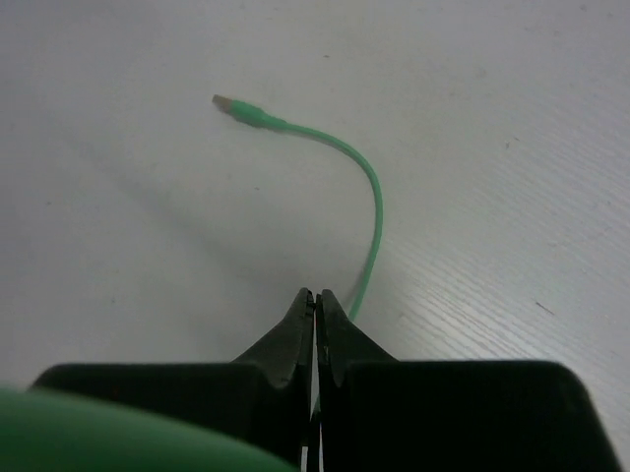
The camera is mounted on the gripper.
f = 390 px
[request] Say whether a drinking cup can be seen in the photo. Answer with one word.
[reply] No
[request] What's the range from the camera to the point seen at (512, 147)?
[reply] About 19.3 centimeters
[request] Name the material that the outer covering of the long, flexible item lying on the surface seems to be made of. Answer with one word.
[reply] Plastic
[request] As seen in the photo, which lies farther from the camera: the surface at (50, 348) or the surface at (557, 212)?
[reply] The surface at (50, 348)
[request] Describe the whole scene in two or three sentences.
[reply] A thin green cable with a connector at its end lies in a curve across a plain, pale grey surface. The dark jaws of a gripper reach in from the bottom of the view, with the cable running down towards them. A blurry green shape fills the bottom left corner, close to the camera.
